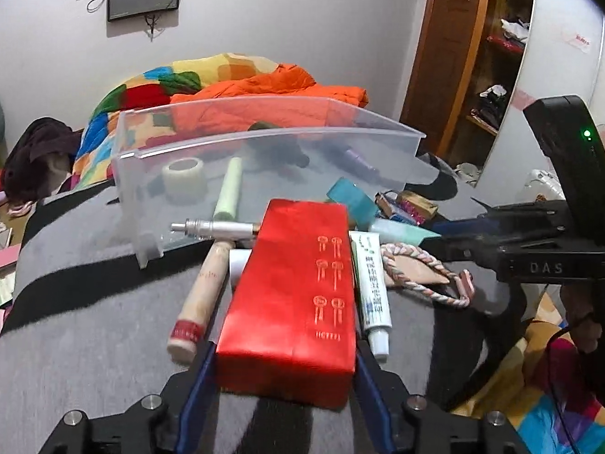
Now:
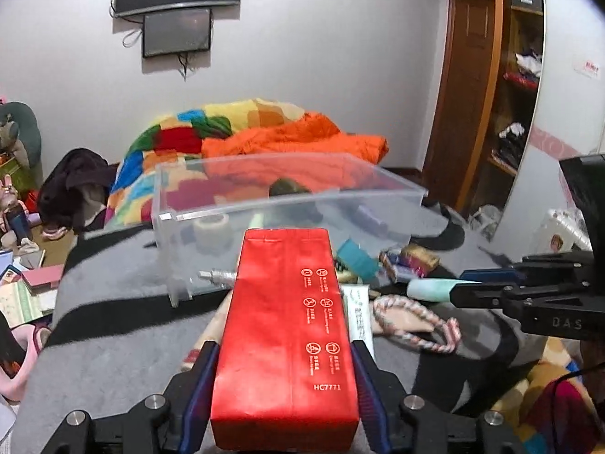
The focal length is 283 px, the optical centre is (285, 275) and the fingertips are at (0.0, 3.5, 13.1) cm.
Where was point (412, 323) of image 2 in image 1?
[425, 274]
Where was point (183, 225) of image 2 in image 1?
[151, 176]
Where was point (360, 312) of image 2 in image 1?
[372, 262]
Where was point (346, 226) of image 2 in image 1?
[332, 171]
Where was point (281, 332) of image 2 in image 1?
[290, 285]
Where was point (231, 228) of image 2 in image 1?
[206, 175]
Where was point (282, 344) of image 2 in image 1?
[291, 295]
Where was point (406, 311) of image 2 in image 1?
[414, 260]
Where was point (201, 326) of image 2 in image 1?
[178, 289]
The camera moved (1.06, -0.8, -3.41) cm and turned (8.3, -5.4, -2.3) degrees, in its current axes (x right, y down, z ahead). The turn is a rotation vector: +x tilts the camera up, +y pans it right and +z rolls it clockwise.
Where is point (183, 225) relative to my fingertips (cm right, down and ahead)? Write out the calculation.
In image 1: (151, 176)
Lens distortion: too large to triangulate
Depth ≈ 18.1 cm
Right of the camera ≈ -6.9 cm
Down from the camera ≈ -3.4 cm
From the fingertips = (right, down, depth) - fingertips = (-6.9, -3.4, 18.1) - (0.0, 3.5, 13.1) = (-6.9, -6.9, 5.0) cm
If I closed now, would that point be between the fingertips? no
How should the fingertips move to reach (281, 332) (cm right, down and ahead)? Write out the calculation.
In image 1: (290, 285)
Lens distortion: small
With the camera's turn undone = (290, 285) rotated by (-8.3, 5.4, 2.3) degrees = (316, 328)
Parallax in x = 316 - 281 = 35 px
Pixels from centre = 316 - 285 = 31 px
Depth = (focal length · move right - pixels from centre · move ahead) / parallax = (283 · 1.06 - 31 · (-3.41)) / 35 = (299.98 - (-105.71)) / 35 = 405.69 / 35 = 11.6 cm
Right of the camera = (x - centre x) · depth / focal length = (281 - 285) · 11.6 / 283 = -0.2 cm
Down from the camera = (y - centre y) · depth / focal length = (332 - 275) · 11.6 / 283 = 2.3 cm
From the fingertips = (right, down, depth) - fingertips = (-0.2, 2.3, 11.6) - (0.0, 3.5, 13.1) = (-0.2, -1.2, -1.5) cm
If I closed now, would that point be between the fingertips? maybe
